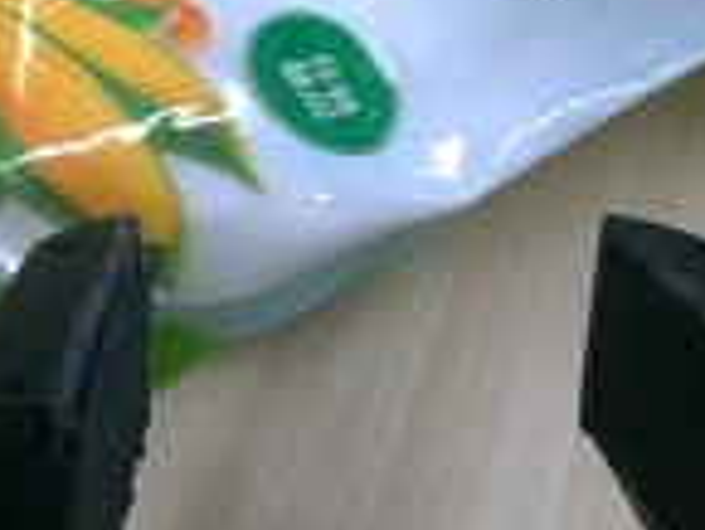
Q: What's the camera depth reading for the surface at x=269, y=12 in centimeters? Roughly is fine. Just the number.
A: 16
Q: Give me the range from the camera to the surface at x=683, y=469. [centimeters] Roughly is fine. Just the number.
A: 9
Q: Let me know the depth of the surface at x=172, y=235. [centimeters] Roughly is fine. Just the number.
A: 14
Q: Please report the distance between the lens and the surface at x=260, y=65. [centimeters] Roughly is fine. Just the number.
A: 15
